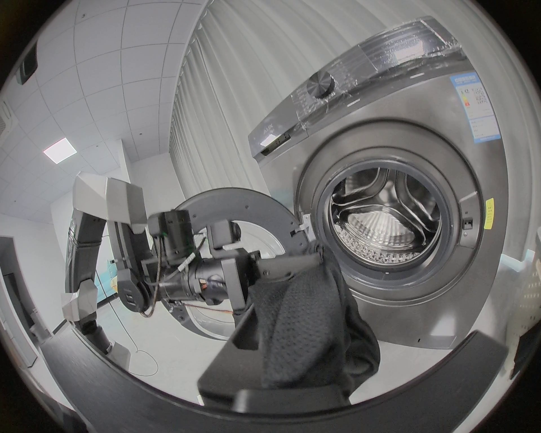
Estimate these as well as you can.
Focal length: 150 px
[request] Taking depth into account, what's the distance between the spot at (298, 159) and the spot at (302, 220)?
[reply] about 7.3 inches
[request] Taking depth into account, what's the distance between the spot at (170, 97) and the spot at (384, 307)?
[reply] about 143.7 inches
[request] Taking depth into account, what's the distance between the spot at (363, 303) and the spot at (272, 174)?
[reply] about 19.8 inches
[request] Camera distance of the spot at (272, 174)?
[reply] about 17.8 inches
[request] Less than 22 inches between the lens and the spot at (284, 141)? Return a boolean.
[reply] true
